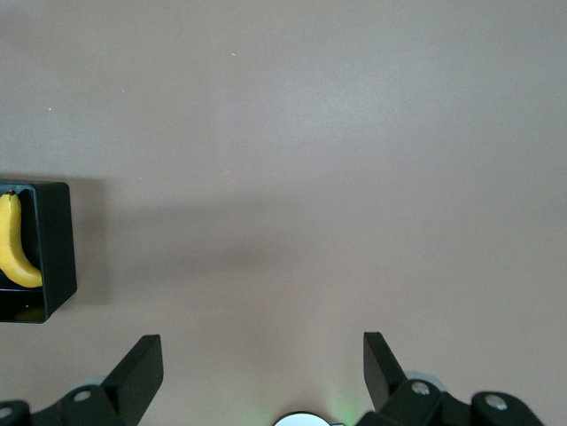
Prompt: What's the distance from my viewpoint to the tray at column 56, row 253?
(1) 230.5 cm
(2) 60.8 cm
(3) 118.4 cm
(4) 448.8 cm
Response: 2

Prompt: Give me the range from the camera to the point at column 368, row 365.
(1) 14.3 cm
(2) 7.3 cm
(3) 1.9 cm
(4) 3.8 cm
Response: 1

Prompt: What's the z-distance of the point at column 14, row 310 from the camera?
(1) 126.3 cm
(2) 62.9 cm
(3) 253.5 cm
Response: 2

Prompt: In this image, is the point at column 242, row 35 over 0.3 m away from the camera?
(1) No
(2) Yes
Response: 2

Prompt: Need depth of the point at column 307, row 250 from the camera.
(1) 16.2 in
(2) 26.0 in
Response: 2

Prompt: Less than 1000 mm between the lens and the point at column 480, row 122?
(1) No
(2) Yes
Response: 2

